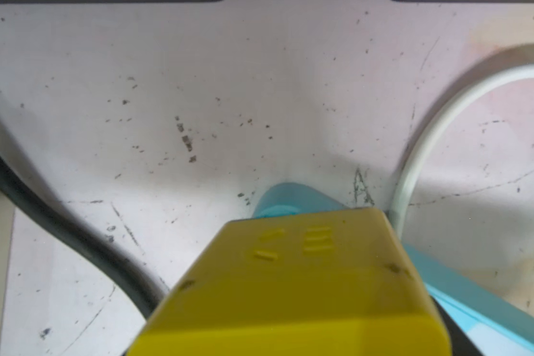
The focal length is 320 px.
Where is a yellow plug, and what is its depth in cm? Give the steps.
Position in the image: (296, 301)
Opposite edges: (150, 317), (440, 317)
Apparent size = 440 − 150 = 290 px
True size ≈ 5.3 cm
Depth = focal length × true size ÷ apparent size = 320 × 5.3 ÷ 290 = 5.8 cm
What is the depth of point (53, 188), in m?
0.135
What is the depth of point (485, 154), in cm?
15.9
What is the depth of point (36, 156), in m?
0.133
